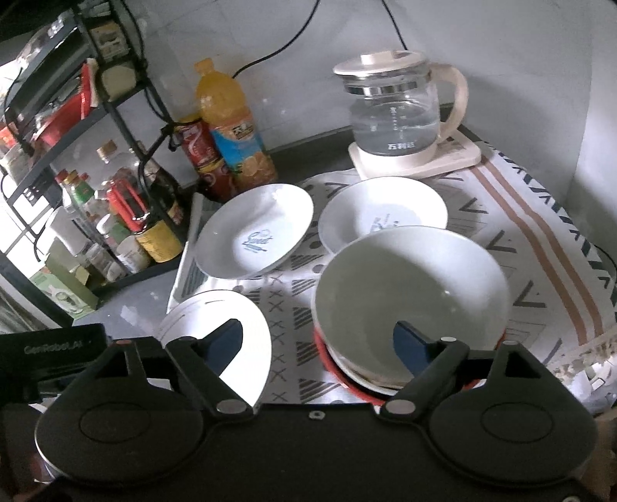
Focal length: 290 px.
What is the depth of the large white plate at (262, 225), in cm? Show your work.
Physical span ≈ 19.8 cm
Opposite edges: (200, 267), (309, 197)
Span in pixels = √((309 − 200)² + (267 − 197)²) = 130 px
Depth = focal length × physical span / span in pixels = 290 × 19.8 / 130 = 44.2 cm
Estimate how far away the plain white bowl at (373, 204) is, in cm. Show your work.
Physical span ≈ 17.1 cm
Opposite edges: (318, 224), (439, 196)
Span in pixels = √((439 − 318)² + (224 − 196)²) = 124 px
Depth = focal length × physical span / span in pixels = 290 × 17.1 / 124 = 40.0 cm
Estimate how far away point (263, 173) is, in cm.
50.4
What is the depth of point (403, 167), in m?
0.42
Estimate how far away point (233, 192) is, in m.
0.54
